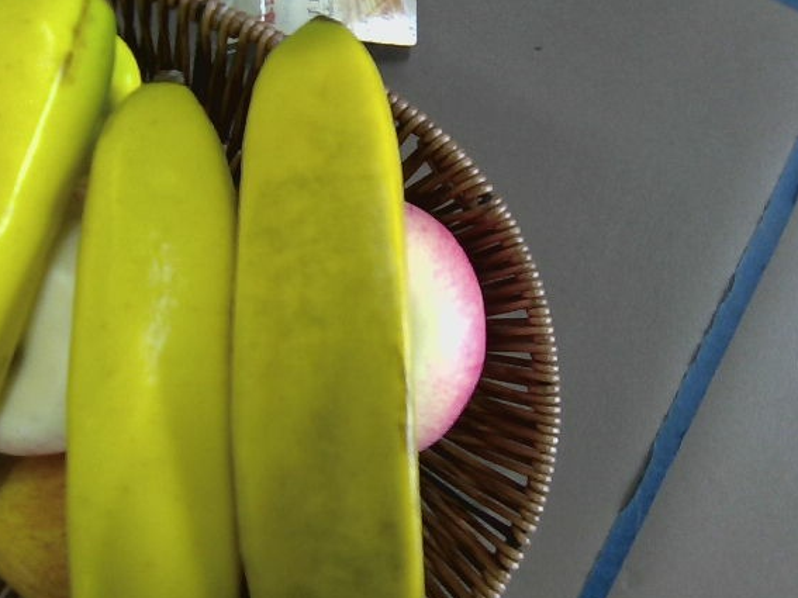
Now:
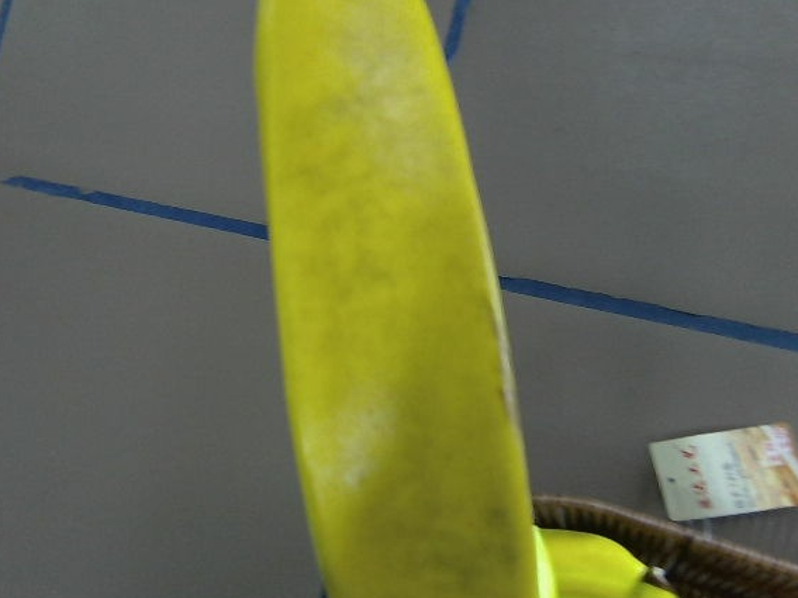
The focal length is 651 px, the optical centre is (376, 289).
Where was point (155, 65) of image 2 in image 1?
out of view
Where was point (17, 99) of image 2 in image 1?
out of view
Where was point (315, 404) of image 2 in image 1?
moved
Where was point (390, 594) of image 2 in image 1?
moved
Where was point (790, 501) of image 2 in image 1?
[384, 36]
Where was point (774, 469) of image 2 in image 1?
out of view
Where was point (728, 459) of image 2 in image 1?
out of view
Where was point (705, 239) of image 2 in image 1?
out of view
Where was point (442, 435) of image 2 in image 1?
moved
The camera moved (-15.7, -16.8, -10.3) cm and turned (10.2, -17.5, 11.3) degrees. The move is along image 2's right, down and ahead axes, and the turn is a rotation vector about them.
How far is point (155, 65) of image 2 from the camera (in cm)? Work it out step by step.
In image 1: out of view, so can't triangulate
Depth by eye ≈ 50.8 cm
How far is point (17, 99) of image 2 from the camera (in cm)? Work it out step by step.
In image 1: out of view, so can't triangulate
Depth by eye ≈ 54.5 cm
